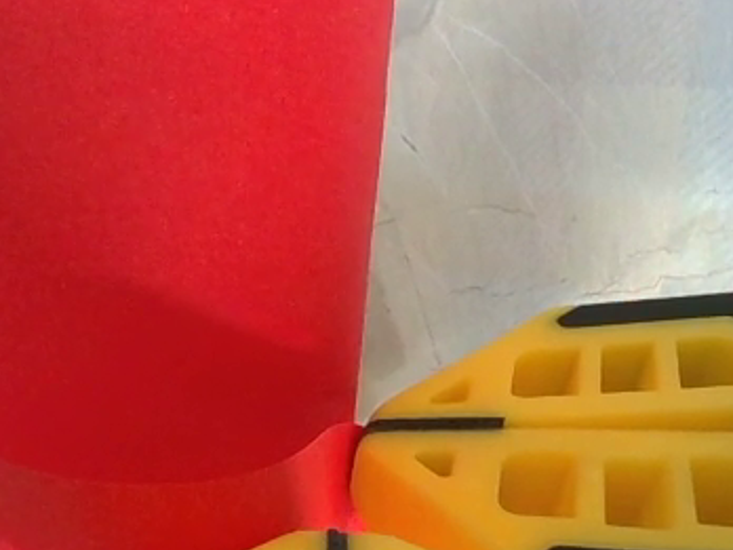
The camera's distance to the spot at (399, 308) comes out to 0.153 m.
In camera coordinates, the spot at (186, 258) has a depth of 0.114 m.
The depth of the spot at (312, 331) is 0.135 m.
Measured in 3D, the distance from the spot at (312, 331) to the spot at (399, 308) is 0.023 m.
